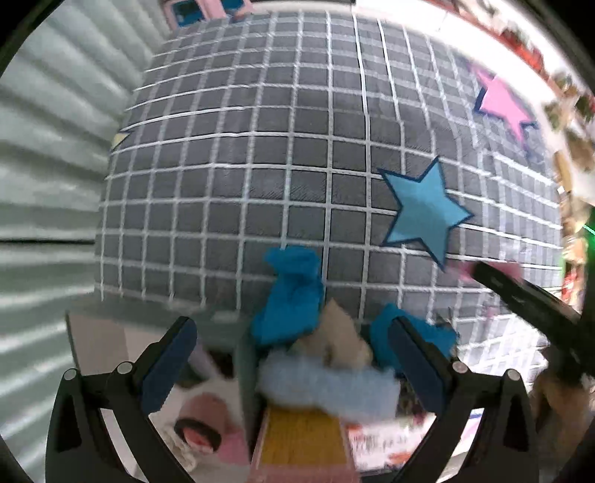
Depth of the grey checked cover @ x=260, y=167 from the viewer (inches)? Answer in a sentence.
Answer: The grey checked cover @ x=260, y=167 lies at roughly 9.0 inches from the camera.
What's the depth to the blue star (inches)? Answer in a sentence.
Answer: The camera sees the blue star at a depth of 8.7 inches.
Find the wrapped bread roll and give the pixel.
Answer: I'd need a view that shows the wrapped bread roll, and this one doesn't.
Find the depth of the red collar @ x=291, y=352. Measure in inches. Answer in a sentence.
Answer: I can't answer that: there isn't a red collar in the photo.
